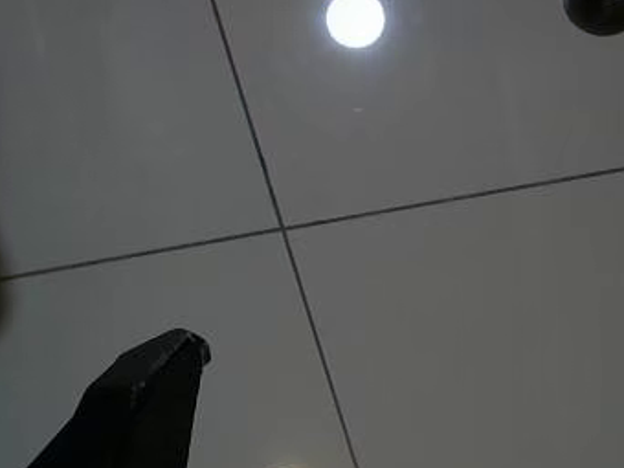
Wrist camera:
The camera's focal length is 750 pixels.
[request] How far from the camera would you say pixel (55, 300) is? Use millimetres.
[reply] 755 mm
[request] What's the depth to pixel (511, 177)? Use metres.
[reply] 0.635 m
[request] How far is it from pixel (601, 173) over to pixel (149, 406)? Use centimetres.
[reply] 60.3 cm
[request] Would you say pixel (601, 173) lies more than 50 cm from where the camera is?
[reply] yes
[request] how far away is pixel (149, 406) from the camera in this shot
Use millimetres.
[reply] 86 mm
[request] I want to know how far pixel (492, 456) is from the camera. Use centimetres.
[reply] 78.8 cm
